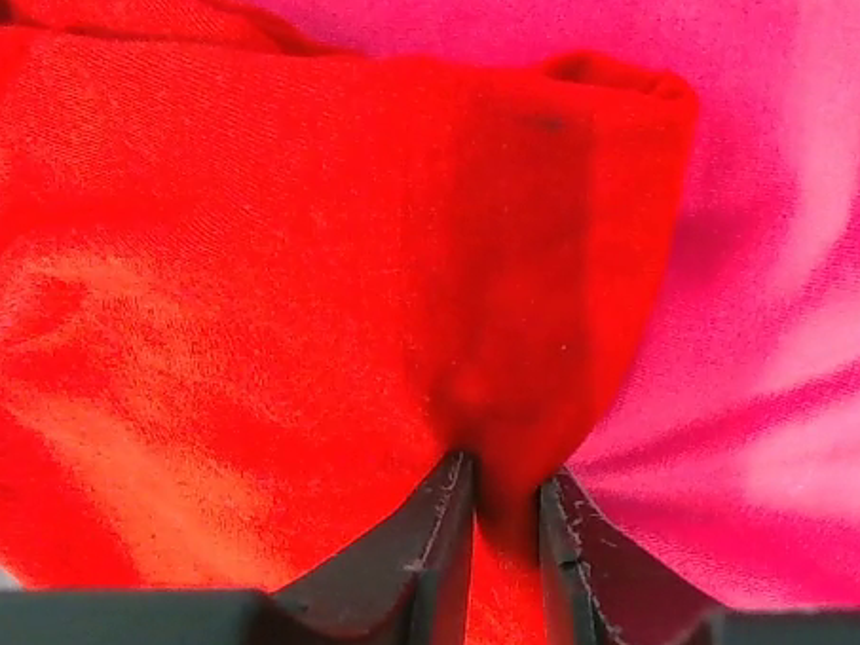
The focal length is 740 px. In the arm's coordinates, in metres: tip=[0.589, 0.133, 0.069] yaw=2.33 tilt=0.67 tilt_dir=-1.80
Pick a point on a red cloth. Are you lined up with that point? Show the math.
Red cloth: pixel (236, 268)
Where the gripper would land, going straight down: (505, 474)
Offset right in the image ≈ -0.043 m
Offset up in the image ≈ 0.042 m
Image right, in the arm's axes = (cos(yaw), sin(yaw)) = (cos(2.33), sin(2.33)) = (-0.688, 0.725)
Image up, in the arm's axes = (-sin(yaw), cos(yaw)) = (-0.725, -0.688)
Move = offset right * image right + offset up * image up = -0.043 * (-0.688, 0.725) + 0.042 * (-0.725, -0.688) = (-0.001, -0.060) m
Target = tip + move = (0.589, 0.133) + (-0.001, -0.060) = (0.588, 0.073) m
Distance to move = sqrt((-0.001)^2 + (-0.060)^2) = 0.060 m
Lined up (within 0.02 m)? 0.060 >= 0.02, so no
